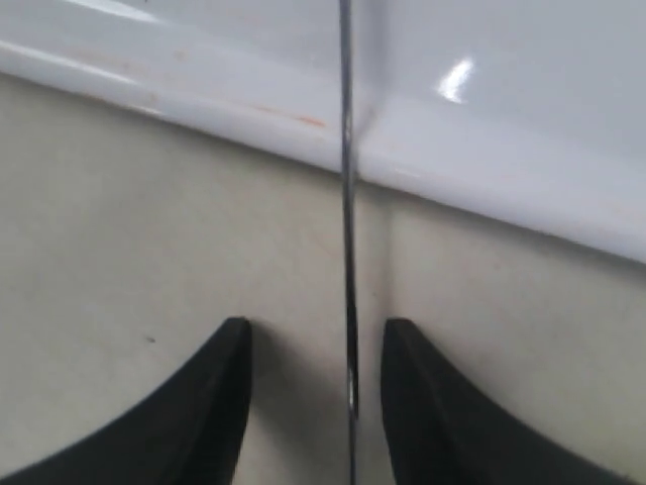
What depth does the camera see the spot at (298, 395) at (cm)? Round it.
13
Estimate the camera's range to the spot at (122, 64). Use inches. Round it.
4
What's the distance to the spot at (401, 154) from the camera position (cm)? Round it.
11
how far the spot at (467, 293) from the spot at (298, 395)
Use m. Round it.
0.05
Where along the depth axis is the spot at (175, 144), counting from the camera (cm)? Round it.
11
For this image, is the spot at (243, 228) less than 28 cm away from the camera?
Yes
